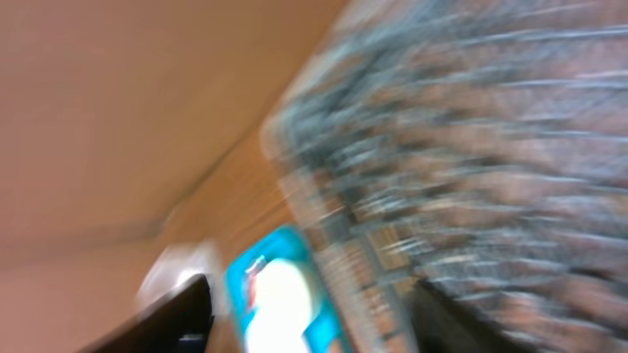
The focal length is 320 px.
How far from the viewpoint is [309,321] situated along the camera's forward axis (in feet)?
1.557

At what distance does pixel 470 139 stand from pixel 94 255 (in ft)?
3.559

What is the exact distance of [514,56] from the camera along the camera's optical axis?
0.278m

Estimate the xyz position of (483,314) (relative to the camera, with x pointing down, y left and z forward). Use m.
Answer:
(0.143, -0.176, 0.324)

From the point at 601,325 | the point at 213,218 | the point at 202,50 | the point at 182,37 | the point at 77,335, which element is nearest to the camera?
the point at 601,325

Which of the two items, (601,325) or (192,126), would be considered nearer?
(601,325)

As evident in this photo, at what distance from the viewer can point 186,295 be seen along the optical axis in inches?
3.04

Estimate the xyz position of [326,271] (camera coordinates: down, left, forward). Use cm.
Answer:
(14.9, -2.3, 49.5)

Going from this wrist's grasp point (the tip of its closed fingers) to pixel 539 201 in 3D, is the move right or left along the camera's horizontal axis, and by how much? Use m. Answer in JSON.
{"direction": "right", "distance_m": 0.201}

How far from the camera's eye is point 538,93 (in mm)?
269

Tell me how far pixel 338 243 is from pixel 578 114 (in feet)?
0.881

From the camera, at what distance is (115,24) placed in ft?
1.012

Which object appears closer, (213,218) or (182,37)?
(182,37)

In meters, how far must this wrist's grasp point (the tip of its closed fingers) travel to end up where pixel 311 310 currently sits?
0.417

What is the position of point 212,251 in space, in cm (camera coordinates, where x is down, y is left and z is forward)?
(19.2, 24.7, 79.7)

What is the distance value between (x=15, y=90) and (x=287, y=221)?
0.391m

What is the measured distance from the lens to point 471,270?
0.327 meters

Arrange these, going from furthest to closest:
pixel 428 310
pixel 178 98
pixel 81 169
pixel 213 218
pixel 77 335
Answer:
1. pixel 77 335
2. pixel 213 218
3. pixel 81 169
4. pixel 178 98
5. pixel 428 310

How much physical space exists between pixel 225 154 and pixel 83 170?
0.256 meters

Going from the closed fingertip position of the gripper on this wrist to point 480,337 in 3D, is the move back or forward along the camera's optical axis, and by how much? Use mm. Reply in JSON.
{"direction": "back", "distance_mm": 36}

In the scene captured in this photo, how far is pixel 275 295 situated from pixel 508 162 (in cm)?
37.9

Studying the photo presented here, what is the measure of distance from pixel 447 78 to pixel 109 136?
0.471 m

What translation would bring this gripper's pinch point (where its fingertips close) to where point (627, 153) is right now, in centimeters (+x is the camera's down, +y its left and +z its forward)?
(-5.1, -23.3, 13.7)

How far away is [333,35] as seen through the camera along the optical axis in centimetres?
44.6

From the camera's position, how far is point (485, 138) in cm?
30.7

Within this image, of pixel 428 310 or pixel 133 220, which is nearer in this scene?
pixel 428 310

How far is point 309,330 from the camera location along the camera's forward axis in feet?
1.761
